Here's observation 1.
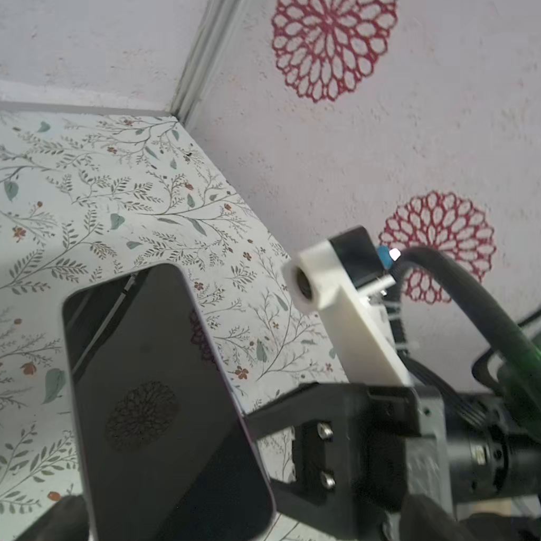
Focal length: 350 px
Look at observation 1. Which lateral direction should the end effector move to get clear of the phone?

Right

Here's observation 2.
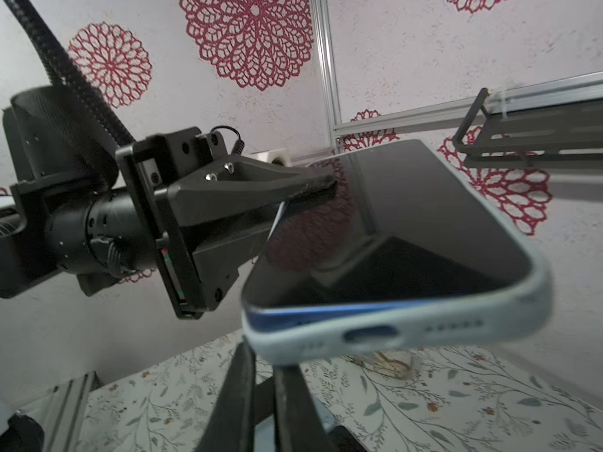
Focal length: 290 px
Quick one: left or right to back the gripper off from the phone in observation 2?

Left

